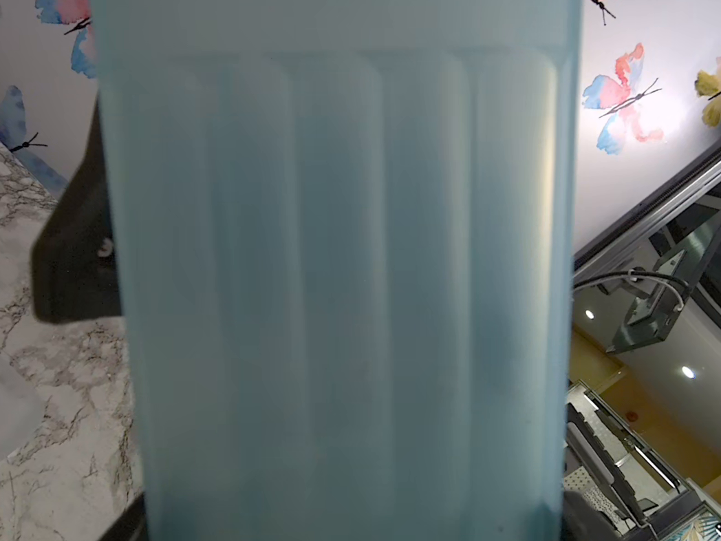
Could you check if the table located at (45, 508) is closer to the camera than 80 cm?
yes

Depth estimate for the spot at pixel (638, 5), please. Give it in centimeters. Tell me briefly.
The depth is 69.0 cm.

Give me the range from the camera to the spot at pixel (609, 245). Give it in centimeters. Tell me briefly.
Close to 80.3 cm.

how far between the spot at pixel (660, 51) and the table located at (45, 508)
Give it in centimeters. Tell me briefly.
Looks like 94.0 cm.

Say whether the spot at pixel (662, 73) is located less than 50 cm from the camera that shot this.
no

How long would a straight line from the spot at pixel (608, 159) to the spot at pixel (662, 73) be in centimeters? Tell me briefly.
Looks like 14.4 cm.

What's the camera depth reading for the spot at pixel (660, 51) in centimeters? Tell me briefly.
The spot at pixel (660, 51) sits about 71.8 cm away.

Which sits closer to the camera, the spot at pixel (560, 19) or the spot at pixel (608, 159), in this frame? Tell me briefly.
The spot at pixel (560, 19) sits closer.

